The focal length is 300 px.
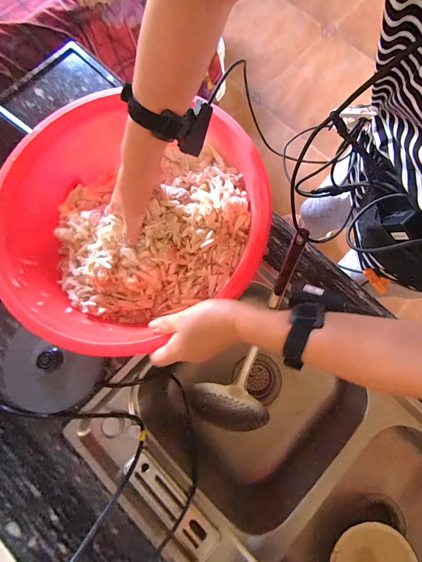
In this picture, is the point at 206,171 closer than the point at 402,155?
No

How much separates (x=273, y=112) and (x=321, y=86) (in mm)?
270

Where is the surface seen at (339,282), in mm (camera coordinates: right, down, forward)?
(231, -2, 492)

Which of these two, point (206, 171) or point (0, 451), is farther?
point (0, 451)

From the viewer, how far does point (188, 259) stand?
18.18 inches

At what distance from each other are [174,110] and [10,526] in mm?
566

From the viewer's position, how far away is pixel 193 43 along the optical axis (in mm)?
284

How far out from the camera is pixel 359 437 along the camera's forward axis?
489 millimetres

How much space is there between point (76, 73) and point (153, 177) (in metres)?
0.43

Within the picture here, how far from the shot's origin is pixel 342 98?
126.4cm

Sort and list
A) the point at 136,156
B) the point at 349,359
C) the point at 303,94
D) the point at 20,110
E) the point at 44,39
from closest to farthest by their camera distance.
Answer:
1. the point at 349,359
2. the point at 136,156
3. the point at 20,110
4. the point at 44,39
5. the point at 303,94

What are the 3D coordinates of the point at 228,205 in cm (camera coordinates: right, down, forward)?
(3.1, -11.4, 42.4)

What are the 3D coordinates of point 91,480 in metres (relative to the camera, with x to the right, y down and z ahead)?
(-0.172, 0.300, 0.535)

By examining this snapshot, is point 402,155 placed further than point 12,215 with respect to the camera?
No

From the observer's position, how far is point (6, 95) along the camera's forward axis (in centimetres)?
65.4

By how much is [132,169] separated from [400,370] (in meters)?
0.37

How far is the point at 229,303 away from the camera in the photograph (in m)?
0.37

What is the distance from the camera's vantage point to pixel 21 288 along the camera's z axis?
456 millimetres

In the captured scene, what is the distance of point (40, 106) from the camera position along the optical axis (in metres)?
0.64

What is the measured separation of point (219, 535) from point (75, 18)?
1084 mm

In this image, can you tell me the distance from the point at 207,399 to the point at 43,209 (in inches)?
17.05

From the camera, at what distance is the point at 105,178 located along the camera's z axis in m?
0.57

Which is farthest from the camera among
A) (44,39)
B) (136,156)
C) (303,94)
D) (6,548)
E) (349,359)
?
(303,94)
